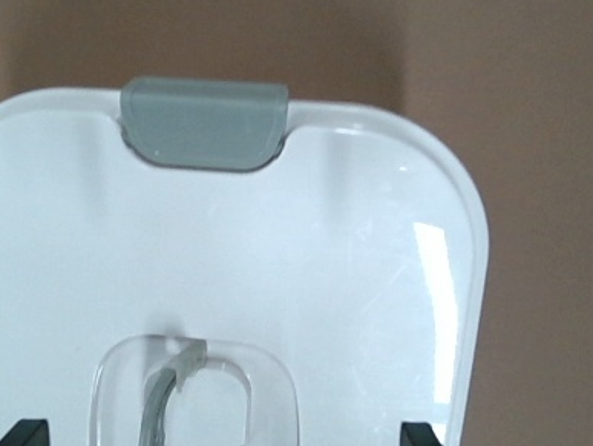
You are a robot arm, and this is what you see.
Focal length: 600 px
checking depth order, the surface at (135, 236) or the surface at (523, 379) nearer the camera? Tell me briefly.
Looks like the surface at (135, 236).
checking depth order, the surface at (49, 342) or the surface at (552, 163) nearer the camera? Tell me briefly.
Looks like the surface at (49, 342).
What's the length of the vector from the surface at (143, 160) to the surface at (451, 173)? No need to be exact. Answer in a sentence.
My estimate is 12 cm.
If you stretched a string from the surface at (523, 379) straight to the surface at (552, 163), how long would it be? No need to be exact. Tell me briefly.
Just about 15 cm.
